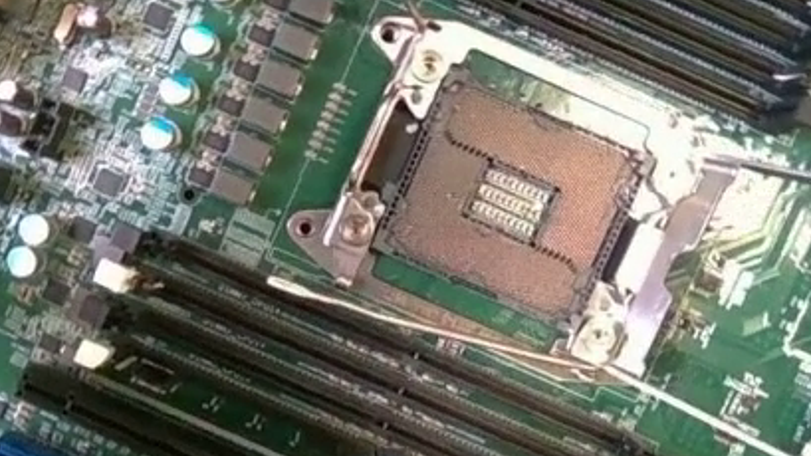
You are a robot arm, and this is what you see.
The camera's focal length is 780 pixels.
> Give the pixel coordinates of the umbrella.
The camera can't see the umbrella from here.
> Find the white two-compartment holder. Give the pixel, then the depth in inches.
I'd need a view that shows the white two-compartment holder, and this one doesn't.
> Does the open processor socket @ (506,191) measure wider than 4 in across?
No
